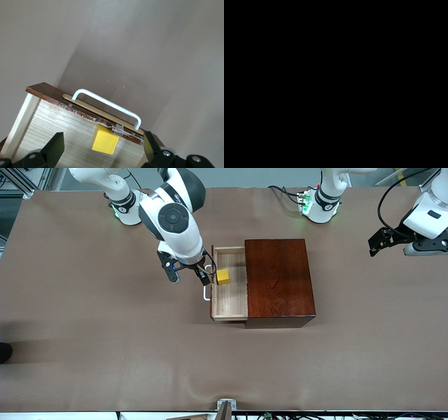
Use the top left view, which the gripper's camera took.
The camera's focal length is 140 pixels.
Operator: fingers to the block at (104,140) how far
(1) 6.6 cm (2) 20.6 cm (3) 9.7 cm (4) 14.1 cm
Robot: (4)
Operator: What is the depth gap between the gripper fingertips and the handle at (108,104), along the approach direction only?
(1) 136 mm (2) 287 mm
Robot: (1)
